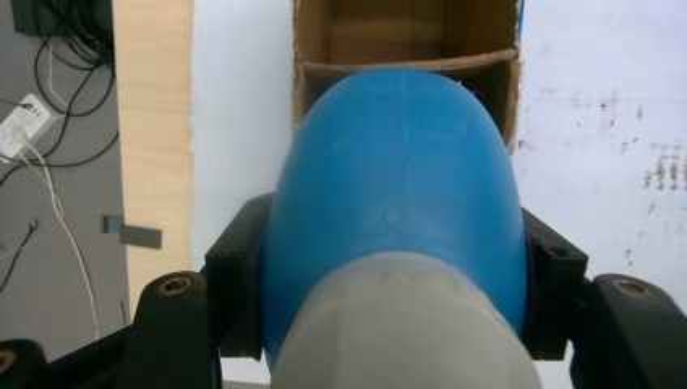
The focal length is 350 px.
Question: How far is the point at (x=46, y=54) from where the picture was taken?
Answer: The camera is 39.6 inches from the point at (x=46, y=54).

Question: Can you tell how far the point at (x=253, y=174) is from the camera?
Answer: It's about 13.3 inches away.

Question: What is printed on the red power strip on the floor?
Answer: The power strip is white, not red.

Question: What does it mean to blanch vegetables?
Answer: Boil briefly, then chill in ice water.

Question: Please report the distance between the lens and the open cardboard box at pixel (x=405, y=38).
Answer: It's roughly 12.0 inches from the lens.

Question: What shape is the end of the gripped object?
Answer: It is smoothly rounded, like a dome.

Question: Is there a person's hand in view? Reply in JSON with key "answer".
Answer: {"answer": "no"}

